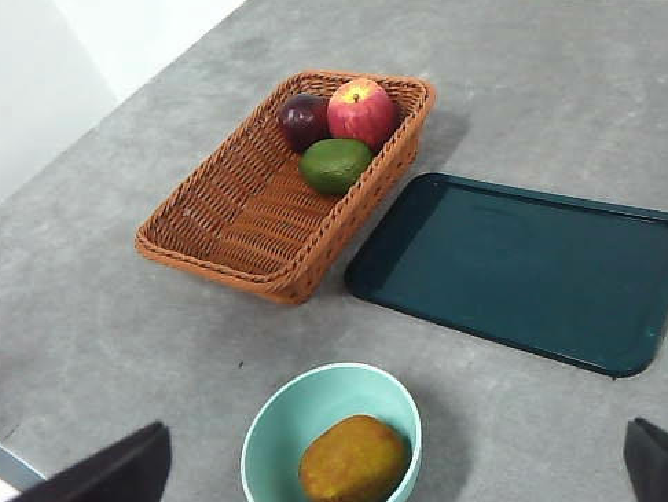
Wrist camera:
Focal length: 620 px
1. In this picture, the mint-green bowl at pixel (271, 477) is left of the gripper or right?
Left.
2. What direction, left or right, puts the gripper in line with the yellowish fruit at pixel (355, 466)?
Left.
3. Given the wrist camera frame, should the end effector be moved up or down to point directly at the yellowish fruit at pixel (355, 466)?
Down.
